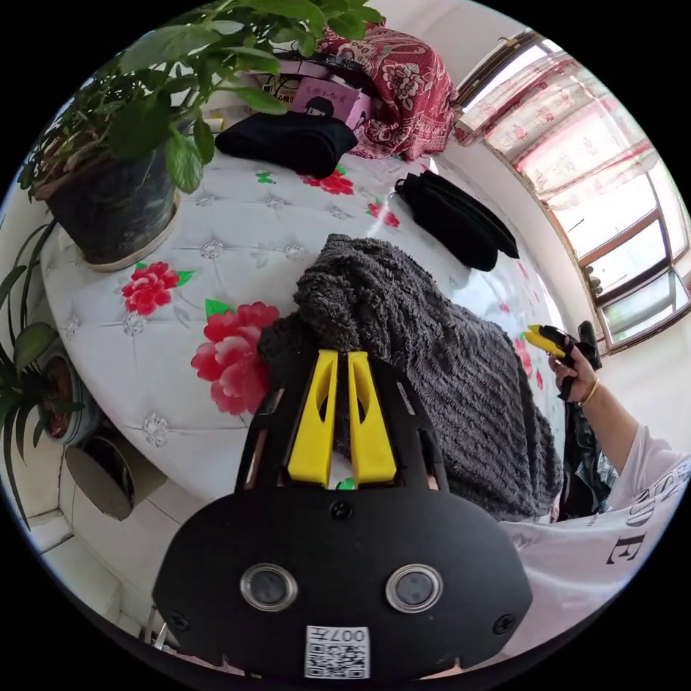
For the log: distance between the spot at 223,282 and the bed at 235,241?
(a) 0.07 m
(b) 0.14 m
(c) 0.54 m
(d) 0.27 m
(a) 0.07 m
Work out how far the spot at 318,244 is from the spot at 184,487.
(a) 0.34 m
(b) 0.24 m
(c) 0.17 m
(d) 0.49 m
(a) 0.34 m
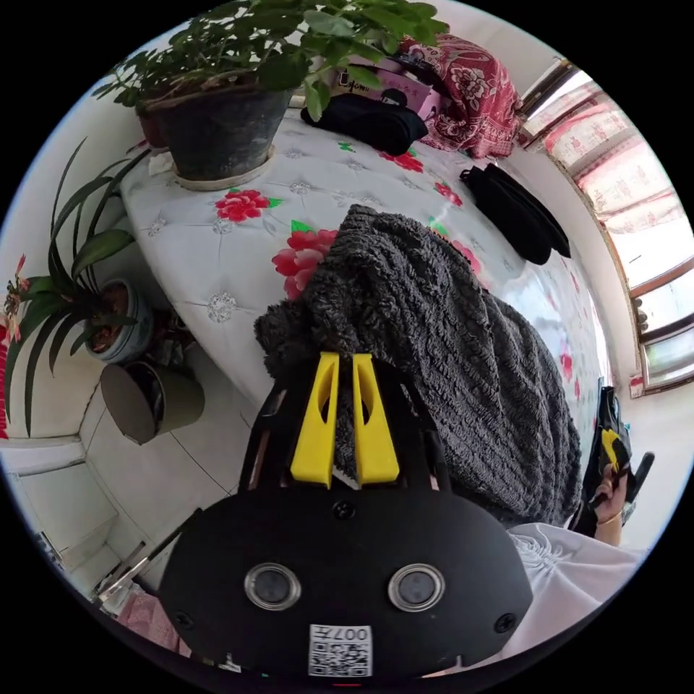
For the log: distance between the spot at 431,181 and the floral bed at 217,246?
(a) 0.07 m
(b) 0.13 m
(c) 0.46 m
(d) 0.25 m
(c) 0.46 m
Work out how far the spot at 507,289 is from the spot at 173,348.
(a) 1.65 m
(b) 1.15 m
(b) 1.15 m
